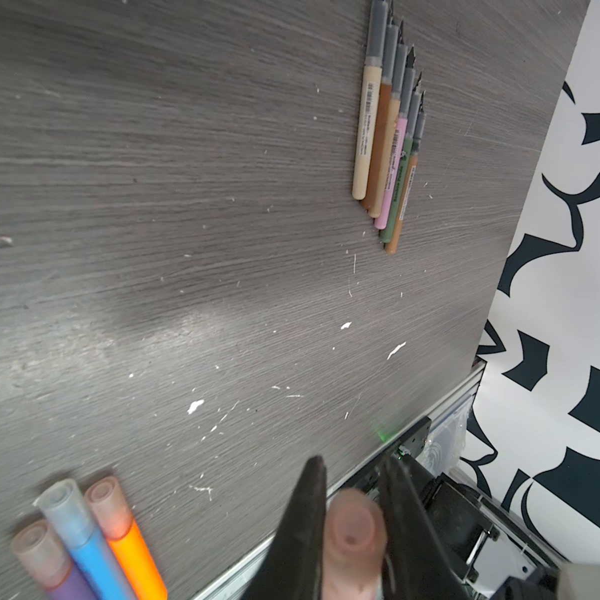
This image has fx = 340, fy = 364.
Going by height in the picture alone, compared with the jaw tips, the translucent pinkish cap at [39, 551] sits lower.
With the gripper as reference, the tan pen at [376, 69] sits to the right.
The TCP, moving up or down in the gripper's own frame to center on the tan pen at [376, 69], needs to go 108 millimeters up.
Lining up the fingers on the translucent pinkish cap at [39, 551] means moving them 154 millimeters left and 98 millimeters down.
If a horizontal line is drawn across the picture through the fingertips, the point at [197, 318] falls above it.
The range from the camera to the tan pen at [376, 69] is 214 millimeters.
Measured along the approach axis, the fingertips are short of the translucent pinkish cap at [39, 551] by 32 millimeters.
